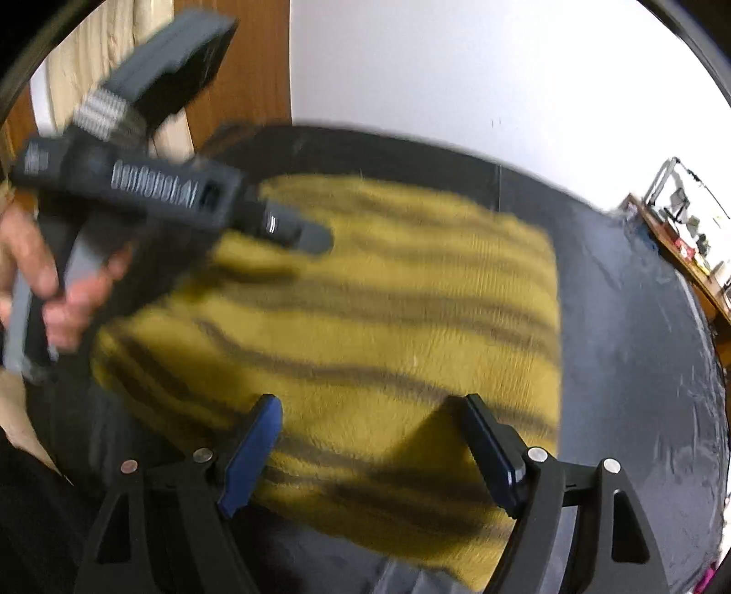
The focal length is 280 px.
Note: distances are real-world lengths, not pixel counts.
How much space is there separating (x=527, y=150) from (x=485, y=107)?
14.10 inches

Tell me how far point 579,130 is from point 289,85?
1731 mm

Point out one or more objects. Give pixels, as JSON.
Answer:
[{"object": "sweater", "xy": [389, 320]}, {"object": "curtain", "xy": [90, 47]}]

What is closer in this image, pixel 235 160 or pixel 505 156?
pixel 235 160

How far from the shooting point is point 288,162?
380 millimetres

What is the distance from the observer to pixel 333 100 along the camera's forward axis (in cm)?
130.0

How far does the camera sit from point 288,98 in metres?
1.338

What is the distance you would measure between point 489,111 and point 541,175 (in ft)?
1.680

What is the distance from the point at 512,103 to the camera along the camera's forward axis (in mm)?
1055

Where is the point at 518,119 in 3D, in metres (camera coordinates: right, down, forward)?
(0.820, -1.114, 1.118)

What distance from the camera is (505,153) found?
132.3cm

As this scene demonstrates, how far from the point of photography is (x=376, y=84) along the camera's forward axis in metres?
1.176

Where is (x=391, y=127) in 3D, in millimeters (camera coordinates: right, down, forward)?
(126, -1137, 1394)

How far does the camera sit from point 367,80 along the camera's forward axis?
45.74 inches

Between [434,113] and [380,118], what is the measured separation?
1.039 ft

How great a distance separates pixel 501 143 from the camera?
4.208 ft
